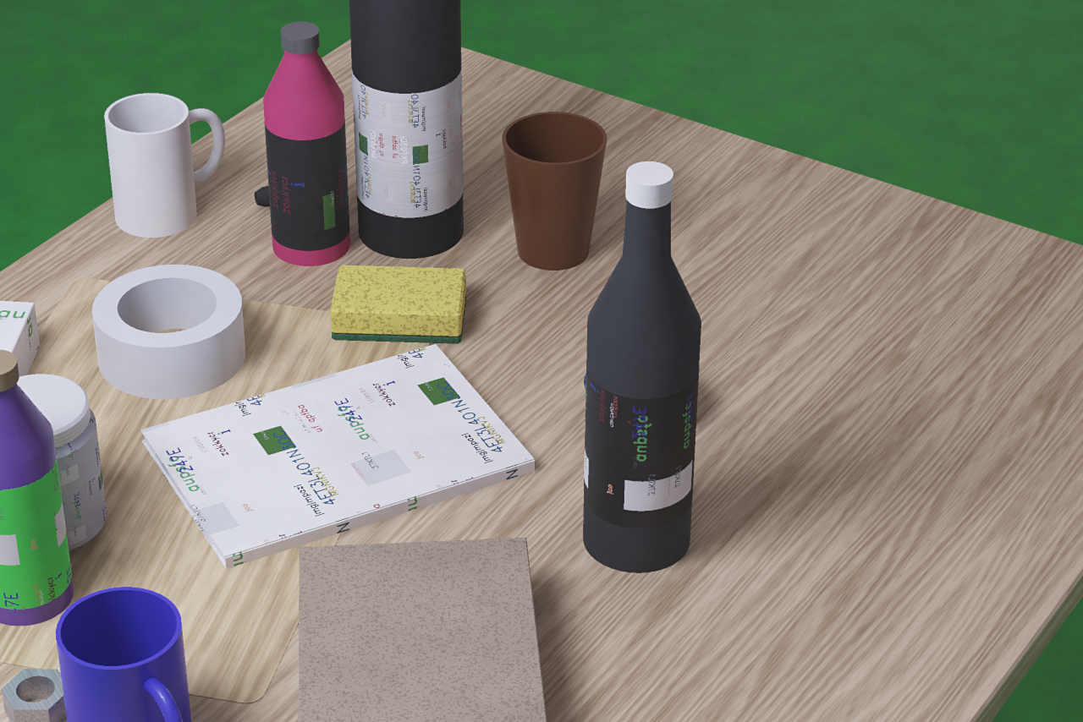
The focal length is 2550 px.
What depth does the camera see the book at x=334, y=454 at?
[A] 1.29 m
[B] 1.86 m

B

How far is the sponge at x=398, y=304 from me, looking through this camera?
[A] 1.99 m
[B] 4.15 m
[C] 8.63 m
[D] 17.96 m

A

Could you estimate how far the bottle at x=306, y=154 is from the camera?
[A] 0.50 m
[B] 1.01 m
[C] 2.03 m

C

